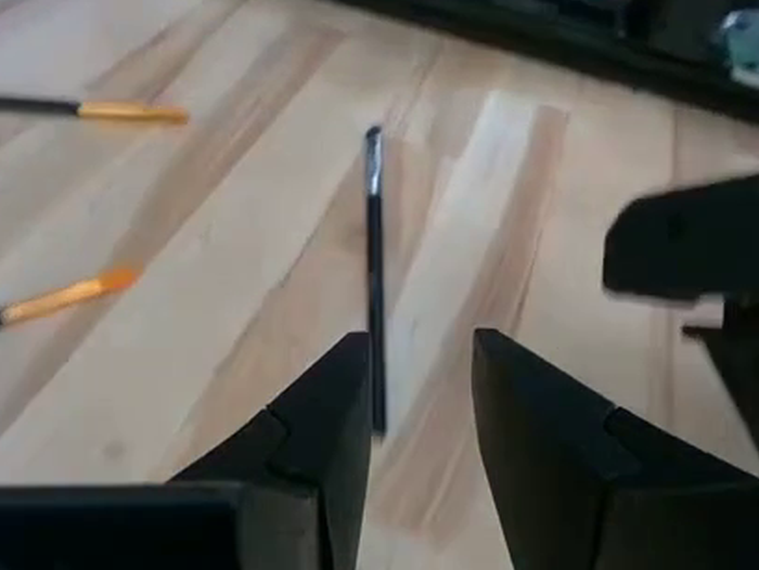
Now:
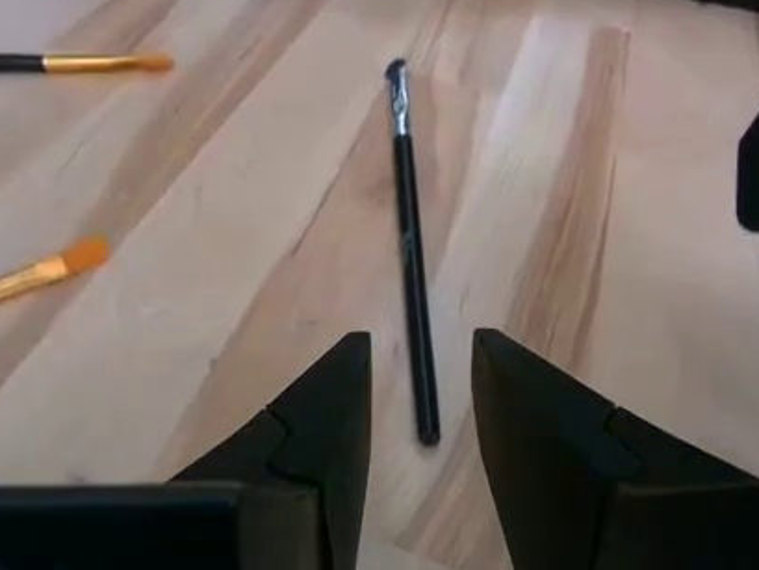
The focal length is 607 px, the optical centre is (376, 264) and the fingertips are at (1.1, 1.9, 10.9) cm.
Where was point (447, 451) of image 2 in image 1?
[393, 442]
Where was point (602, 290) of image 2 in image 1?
[521, 328]
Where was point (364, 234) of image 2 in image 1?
[338, 273]
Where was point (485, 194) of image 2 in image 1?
[437, 245]
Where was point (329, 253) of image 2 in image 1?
[310, 287]
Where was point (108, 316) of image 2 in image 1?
[136, 328]
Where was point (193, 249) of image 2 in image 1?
[203, 277]
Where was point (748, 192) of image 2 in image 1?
[609, 270]
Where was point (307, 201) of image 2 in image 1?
[294, 242]
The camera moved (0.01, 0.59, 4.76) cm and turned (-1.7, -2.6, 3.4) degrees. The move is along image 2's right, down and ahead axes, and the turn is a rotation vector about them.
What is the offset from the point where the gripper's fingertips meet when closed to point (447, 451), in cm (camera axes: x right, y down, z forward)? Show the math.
In image 1: (393, 442)
Lens distortion: small
Corrected for the turn = (393, 442) rotated by (1.7, 2.6, -3.4) degrees = (430, 421)
Parallax in y = 421 - 451 = -30 px
Pixels from centre = 421 - 264 = 157 px
Depth = (focal length * move down - pixels from centre * move ahead) / parallax = (607 * 0.59 - 157 * 4.76) / (-30) = (358.13 - 747.32) / (-30) = -389.19 / (-30) = 13.0 cm
Right of the camera = (x - centre x) * depth / focal length = (447 - 376) * 13.0 / 607 = 1.5 cm
Down from the camera = (y - centre y) * depth / focal length = (451 - 264) * 13.0 / 607 = 4.0 cm
Offset = (right, down, depth) - fingertips = (1.5, 4.0, 13.0) - (1.1, 1.9, 10.9) = (0.4, 2.1, 2.1) cm
If I closed now, would that point be between the fingertips? no
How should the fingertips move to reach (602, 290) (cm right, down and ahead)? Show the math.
In image 1: (521, 328)
Lens distortion: small
Corrected for the turn = (521, 328) rotated by (1.7, 2.6, -3.4) degrees = (553, 301)
Parallax in x = 553 - 602 = -49 px
Pixels from centre = 553 - 376 = 177 px
Depth = (focal length * move right - pixels from centre * move ahead) / parallax = (607 * 0.01 - 177 * 4.76) / (-49) = (6.07 - 842.52) / (-49) = -836.45 / (-49) = 17.1 cm
Right of the camera = (x - centre x) * depth / focal length = (602 - 376) * 17.1 / 607 = 6.4 cm
Down from the camera = (y - centre y) * depth / focal length = (290 - 264) * 17.1 / 607 = 0.7 cm
Offset = (right, down, depth) - fingertips = (6.4, 0.7, 17.1) - (1.1, 1.9, 10.9) = (5.3, -1.2, 6.2) cm
If I closed now, would that point be between the fingertips? no
